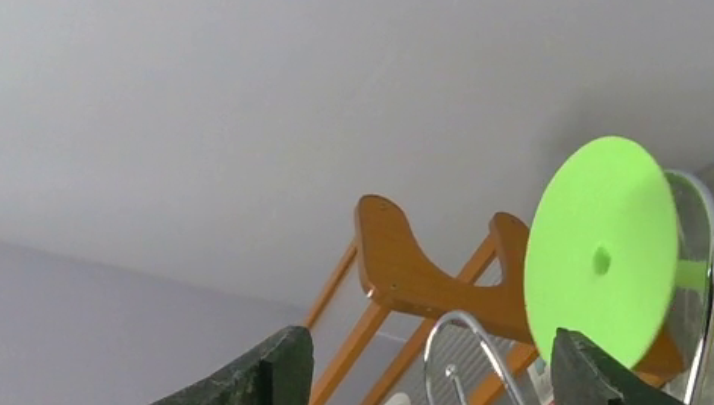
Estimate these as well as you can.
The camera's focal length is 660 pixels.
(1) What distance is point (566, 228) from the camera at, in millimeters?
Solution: Estimated at 209 millimeters.
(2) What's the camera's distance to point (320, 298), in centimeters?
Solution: Its depth is about 57 centimeters.
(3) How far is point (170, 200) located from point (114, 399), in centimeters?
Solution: 28 centimeters or so.
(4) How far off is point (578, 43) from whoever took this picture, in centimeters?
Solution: I'd estimate 50 centimeters.
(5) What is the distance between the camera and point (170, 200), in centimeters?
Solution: The depth is 78 centimeters.
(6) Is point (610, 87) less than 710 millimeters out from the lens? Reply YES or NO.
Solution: YES.
